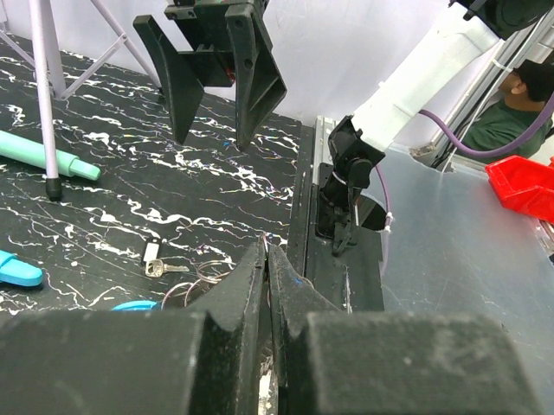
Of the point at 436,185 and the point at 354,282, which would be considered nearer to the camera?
the point at 354,282

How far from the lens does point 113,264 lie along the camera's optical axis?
41.8 cm

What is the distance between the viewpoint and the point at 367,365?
0.031m

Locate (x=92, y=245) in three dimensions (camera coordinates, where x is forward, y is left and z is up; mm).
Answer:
(428, 226, -45)

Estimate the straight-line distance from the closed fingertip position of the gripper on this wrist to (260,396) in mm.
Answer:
275

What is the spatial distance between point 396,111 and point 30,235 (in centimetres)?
50.4

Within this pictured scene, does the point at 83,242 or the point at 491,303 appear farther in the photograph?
the point at 491,303

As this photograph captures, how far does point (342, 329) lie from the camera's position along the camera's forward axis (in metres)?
0.033

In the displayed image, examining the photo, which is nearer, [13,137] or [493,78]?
[13,137]

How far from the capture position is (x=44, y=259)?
0.399 m

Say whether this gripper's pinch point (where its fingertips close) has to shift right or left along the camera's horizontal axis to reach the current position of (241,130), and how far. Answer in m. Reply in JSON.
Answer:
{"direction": "left", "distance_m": 0.025}

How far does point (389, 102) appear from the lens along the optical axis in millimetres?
468

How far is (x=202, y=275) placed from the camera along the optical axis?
44.1 cm

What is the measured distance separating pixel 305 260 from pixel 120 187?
0.984ft

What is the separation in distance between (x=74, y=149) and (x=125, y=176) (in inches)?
3.99

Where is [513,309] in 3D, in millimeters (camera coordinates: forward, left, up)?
(548, -398, -163)

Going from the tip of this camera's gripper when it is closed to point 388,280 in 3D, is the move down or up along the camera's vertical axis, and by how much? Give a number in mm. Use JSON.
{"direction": "down", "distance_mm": 90}

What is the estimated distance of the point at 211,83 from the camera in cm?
37.8

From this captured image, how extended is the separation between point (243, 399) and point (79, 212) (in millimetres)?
470

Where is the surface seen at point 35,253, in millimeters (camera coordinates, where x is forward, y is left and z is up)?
(401, 281, -52)

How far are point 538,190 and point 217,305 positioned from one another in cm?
86.7

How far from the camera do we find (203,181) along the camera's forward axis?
1.850 ft

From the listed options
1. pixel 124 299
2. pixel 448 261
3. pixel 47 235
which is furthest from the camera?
pixel 448 261

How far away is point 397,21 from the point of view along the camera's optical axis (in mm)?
660

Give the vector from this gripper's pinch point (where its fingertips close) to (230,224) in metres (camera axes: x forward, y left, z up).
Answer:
(0.366, 0.059, -0.003)

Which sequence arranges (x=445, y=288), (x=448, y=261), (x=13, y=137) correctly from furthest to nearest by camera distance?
(x=448, y=261), (x=445, y=288), (x=13, y=137)

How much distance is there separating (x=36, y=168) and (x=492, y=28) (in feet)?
2.043
